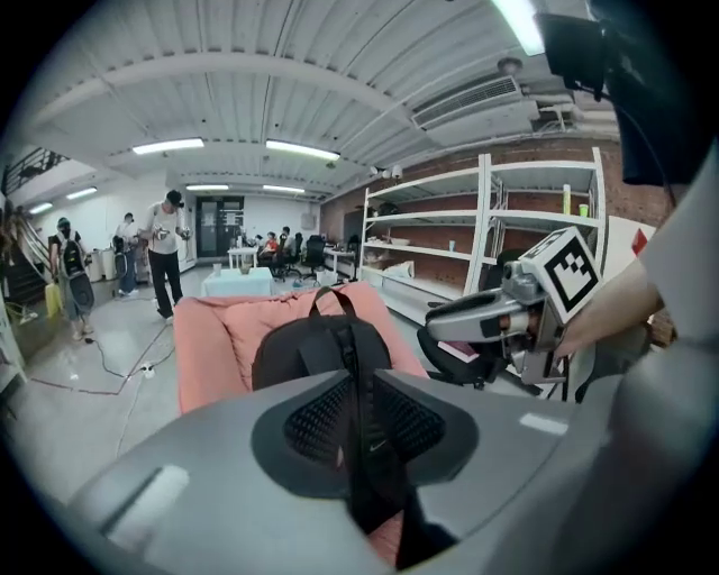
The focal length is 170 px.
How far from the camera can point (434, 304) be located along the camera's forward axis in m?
1.224

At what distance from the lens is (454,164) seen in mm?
1997

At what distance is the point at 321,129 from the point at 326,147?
59.3cm

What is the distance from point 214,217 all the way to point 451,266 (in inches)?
289.54

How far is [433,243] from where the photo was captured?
247.4cm

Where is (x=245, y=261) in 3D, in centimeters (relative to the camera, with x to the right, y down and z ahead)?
(-388.0, -81.0, 510.9)

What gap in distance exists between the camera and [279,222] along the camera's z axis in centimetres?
551.6

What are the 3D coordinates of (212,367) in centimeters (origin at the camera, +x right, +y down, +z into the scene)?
(-33.9, 19.2, 29.5)

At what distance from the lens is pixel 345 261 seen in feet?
16.050

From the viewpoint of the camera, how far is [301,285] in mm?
2279

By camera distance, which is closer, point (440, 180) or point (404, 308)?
point (440, 180)

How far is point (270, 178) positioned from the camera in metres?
4.330

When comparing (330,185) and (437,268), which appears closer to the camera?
(437,268)

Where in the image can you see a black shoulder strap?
(366, 448)

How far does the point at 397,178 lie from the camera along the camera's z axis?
2.322m

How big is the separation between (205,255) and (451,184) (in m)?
7.473

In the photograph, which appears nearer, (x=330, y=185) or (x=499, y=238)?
(x=499, y=238)

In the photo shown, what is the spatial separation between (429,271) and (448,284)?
0.443 metres
